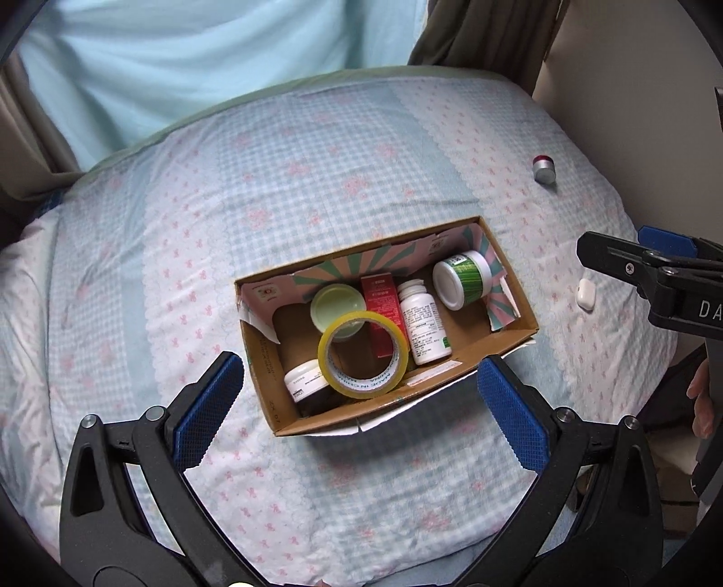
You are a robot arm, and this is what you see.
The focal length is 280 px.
Question: To tow the box seen at (470, 335) toward the nearer side edge of the picture, do you pull it left?
A) yes B) no
Answer: B

Question: Suppose the photo fades out column by column, beginning on the left. Is the box seen at (470, 335) gone before the middle of the picture?
A) yes B) no
Answer: B

